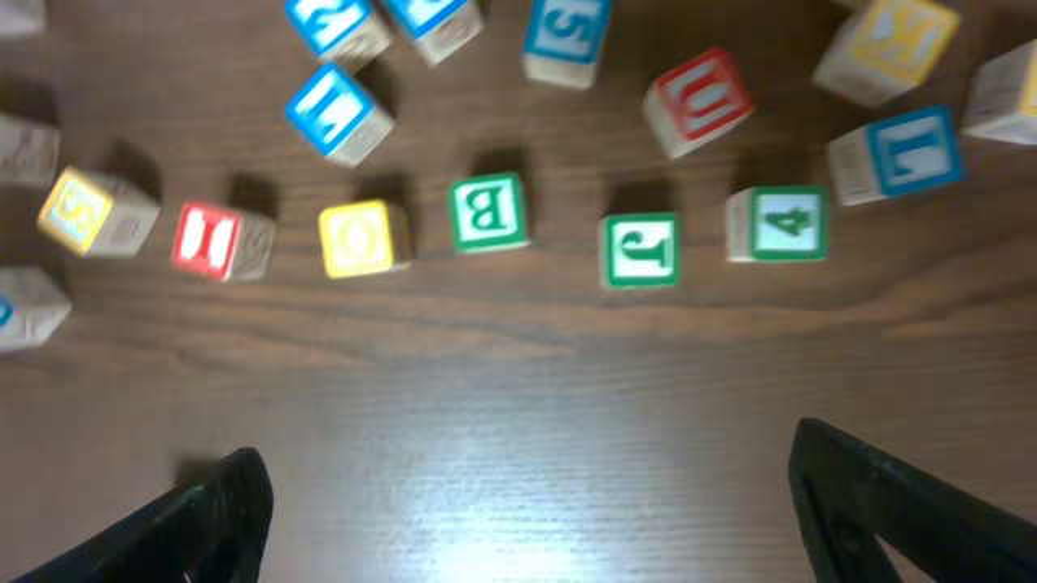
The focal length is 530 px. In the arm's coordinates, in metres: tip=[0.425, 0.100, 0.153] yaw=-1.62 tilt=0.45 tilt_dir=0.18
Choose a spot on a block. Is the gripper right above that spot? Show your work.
Block: pixel (697, 102)
Going straight down, the gripper lands at: (550, 363)
Gap right in the image ≈ 0.061 m
Gap up in the image ≈ 0.111 m
Image right, in the arm's axes = (cos(yaw), sin(yaw)) = (cos(-1.62), sin(-1.62)) = (-0.049, -0.999)
Image up, in the arm's axes = (-sin(yaw), cos(yaw)) = (0.999, -0.049)
Move = gap right · image right + gap up · image up = 0.061 · (-0.049, -0.999) + 0.111 · (0.999, -0.049) = (0.108, -0.066) m
Target = tip + move = (0.425, 0.100) + (0.108, -0.066) = (0.533, 0.034) m
Length of the move = √(0.108² + (-0.066)²) = 0.127 m
Lined up (within 0.02 m)? 0.127 ≥ 0.02, so no
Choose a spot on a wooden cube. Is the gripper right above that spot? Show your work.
Wooden cube: pixel (99, 216)
Going straight down, the gripper lands at: (550, 363)
Gap right in the image ≈ -0.210 m
Gap up in the image ≈ 0.070 m
Image right, in the arm's axes = (cos(yaw), sin(yaw)) = (cos(-1.62), sin(-1.62)) = (-0.049, -0.999)
Image up, in the arm's axes = (-sin(yaw), cos(yaw)) = (0.999, -0.049)
Move = gap right · image right + gap up · image up = -0.210 · (-0.049, -0.999) + 0.070 · (0.999, -0.049) = (0.080, 0.206) m
Target = tip + move = (0.425, 0.100) + (0.080, 0.206) = (0.505, 0.306) m
Length of the move = √(0.080² + 0.206²) = 0.221 m
Lined up (within 0.02 m)? 0.221 ≥ 0.02, so no
